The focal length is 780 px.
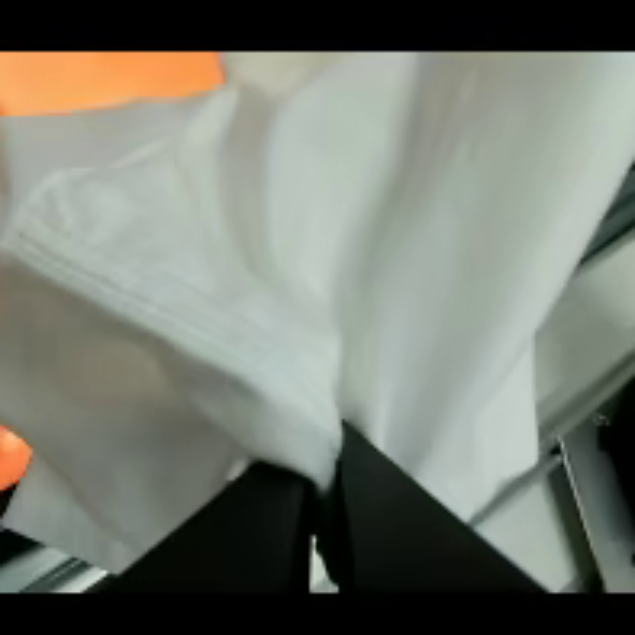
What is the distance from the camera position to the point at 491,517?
19.18 inches

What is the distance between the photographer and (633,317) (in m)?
0.542

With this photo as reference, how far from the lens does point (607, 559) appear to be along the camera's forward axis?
548 mm

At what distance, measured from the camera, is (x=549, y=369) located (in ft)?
1.651

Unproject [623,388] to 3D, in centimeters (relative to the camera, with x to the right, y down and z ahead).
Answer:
(21.4, 5.0, 54.5)

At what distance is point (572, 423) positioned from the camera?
1.702ft

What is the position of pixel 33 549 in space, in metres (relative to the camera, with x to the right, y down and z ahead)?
(-0.122, 0.100, 0.328)

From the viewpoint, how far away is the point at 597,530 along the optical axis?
54.2cm

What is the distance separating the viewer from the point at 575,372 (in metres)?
0.516

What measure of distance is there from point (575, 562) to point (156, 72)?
16.42 inches

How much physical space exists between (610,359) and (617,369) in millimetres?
10

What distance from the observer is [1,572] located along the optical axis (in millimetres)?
322

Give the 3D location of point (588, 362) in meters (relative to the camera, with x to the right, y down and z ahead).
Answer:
(0.182, 0.030, 0.522)

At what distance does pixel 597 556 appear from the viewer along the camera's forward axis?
0.543 m
